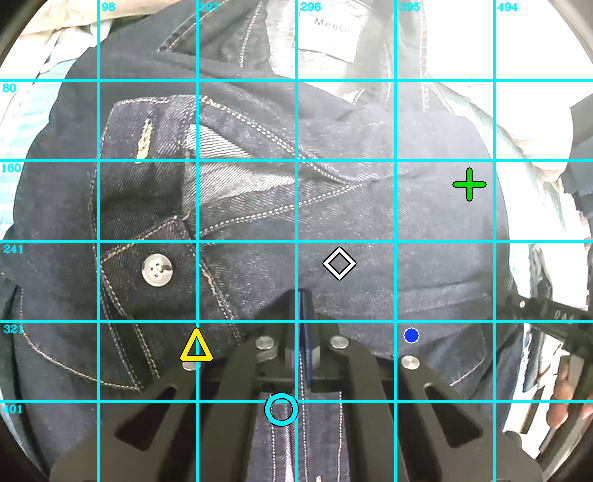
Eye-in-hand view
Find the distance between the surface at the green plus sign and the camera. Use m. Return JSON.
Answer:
{"answer_m": 0.158}
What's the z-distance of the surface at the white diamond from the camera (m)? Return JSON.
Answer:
{"answer_m": 0.118}
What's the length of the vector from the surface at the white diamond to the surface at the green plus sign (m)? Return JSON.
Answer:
{"answer_m": 0.150}
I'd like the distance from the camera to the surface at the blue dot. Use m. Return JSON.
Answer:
{"answer_m": 0.129}
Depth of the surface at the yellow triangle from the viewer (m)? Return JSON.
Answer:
{"answer_m": 0.094}
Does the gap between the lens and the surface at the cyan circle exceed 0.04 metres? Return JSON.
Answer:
{"answer": true}
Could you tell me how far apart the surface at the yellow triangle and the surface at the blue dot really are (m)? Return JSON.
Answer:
{"answer_m": 0.128}
